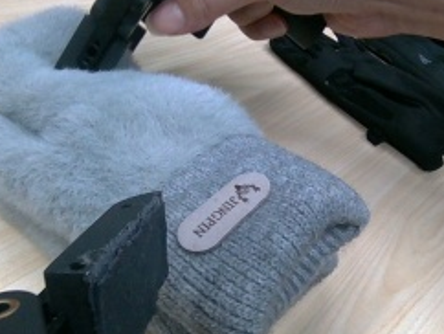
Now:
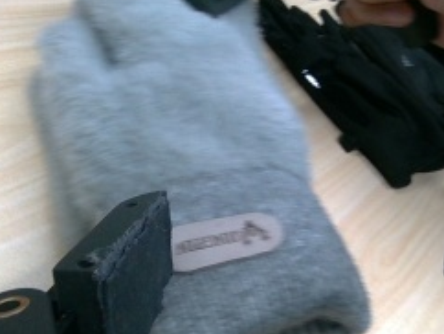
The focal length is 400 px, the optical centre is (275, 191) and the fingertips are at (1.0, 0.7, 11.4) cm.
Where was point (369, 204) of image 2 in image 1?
[402, 188]
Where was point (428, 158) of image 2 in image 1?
out of view
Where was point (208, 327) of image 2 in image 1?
[258, 272]
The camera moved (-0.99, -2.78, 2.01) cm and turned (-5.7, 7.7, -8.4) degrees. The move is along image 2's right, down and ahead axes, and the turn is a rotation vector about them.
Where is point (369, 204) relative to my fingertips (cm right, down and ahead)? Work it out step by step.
Same point in image 1: (402, 188)
Lens distortion: small
Corrected for the turn = (402, 188) rotated by (5.7, -7.7, 8.4) degrees = (347, 163)
Shift in y = 163 − 204 = -41 px
Pixels from centre = 163 − 191 = -28 px
Depth = (focal length × move down − pixels from centre × move ahead) / shift = (400 × (-2.78) − (-28) × 2.01) / (-41) = (-1112 − (-56.28)) / (-41) = -1055.72 / (-41) = 25.7 cm
Right of the camera = (x − centre x) × depth / focal length = (369 − 275) × 25.7 / 400 = 6.0 cm
Down from the camera = (y − centre y) × depth / focal length = (204 − 191) × 25.7 / 400 = 0.8 cm
From the fingertips = (right, down, depth) − fingertips = (6.0, 0.8, 25.7) − (1.0, 0.7, 11.4) = (5.0, 0.1, 14.3) cm
Between the fingers? no
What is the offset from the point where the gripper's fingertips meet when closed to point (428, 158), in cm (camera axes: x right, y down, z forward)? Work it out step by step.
Same point in image 1: out of view, so can't triangulate
Depth ≈ 28.8 cm
Right of the camera = (x − centre x) × depth / focal length = (428 − 275) × 28.8 / 400 = 11.0 cm
Down from the camera = (y − centre y) × depth / focal length = (158 − 191) × 28.8 / 400 = -2.4 cm
From the fingertips = (right, down, depth) − fingertips = (11.0, -2.4, 28.8) − (1.0, 0.7, 11.4) = (10.0, -3.1, 17.4) cm
Between the fingers? no
